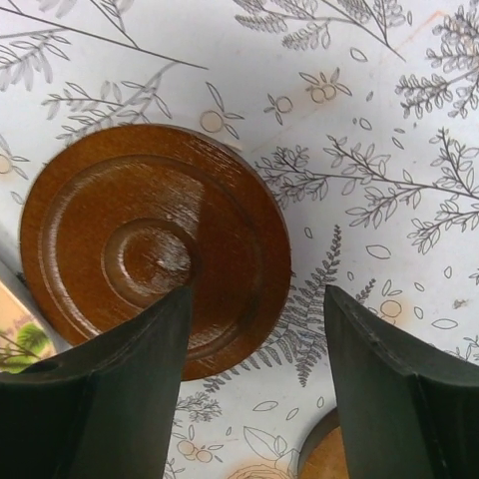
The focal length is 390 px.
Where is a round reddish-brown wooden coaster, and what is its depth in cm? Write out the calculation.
Position in the image: (146, 210)
Endpoints: (26, 203), (288, 287)
Size in the image = sqrt((288 - 26)^2 + (287 - 203)^2) = 275 px
Real size: about 10.7 cm
Depth = focal length * real size / size in the image = 390 * 10.7 / 275 = 15.2 cm
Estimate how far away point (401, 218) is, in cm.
15.4
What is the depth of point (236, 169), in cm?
14.1
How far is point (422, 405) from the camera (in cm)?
5.7
